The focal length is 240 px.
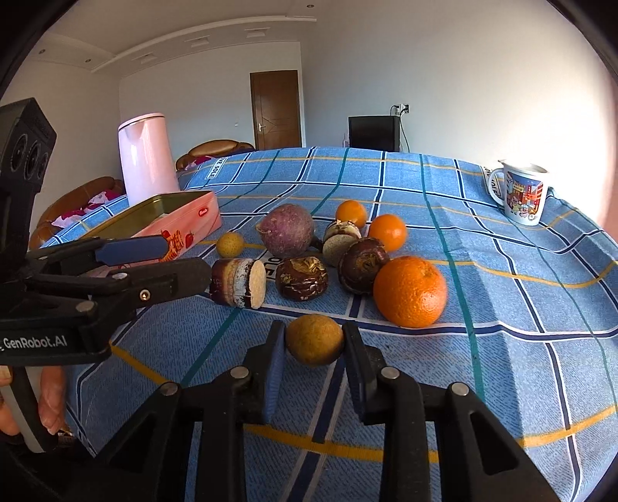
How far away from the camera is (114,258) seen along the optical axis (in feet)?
0.408

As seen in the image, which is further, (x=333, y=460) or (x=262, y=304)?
(x=262, y=304)

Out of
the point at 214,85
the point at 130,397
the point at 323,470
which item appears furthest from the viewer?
the point at 214,85

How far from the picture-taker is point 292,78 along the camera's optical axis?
11.191ft

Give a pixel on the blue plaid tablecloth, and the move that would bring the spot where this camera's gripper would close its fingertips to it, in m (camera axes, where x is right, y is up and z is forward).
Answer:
(502, 367), offset (0.109, -0.022, -0.035)

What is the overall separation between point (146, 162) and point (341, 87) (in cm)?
271.2

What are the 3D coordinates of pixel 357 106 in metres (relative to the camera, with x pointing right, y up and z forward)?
(0.474, 1.654, 2.031)

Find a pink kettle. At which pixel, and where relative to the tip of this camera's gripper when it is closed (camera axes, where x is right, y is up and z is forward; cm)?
[147, 158], offset (-35.7, 26.9, 25.5)

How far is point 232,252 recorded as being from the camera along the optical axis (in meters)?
0.211

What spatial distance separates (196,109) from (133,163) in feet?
13.427

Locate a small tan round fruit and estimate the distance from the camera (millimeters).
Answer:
(315, 339), 102 millimeters

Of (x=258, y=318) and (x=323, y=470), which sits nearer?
(x=323, y=470)

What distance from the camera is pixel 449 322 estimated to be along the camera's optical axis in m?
0.132

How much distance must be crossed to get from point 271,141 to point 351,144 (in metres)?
2.564

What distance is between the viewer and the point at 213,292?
148 mm

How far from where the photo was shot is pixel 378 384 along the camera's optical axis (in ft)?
0.238

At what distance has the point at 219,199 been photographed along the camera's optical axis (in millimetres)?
390

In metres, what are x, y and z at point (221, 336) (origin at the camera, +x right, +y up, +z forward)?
(-0.057, -0.044, 0.139)

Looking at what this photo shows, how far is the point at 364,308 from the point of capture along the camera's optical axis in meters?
0.155

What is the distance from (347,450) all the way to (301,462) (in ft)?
0.067
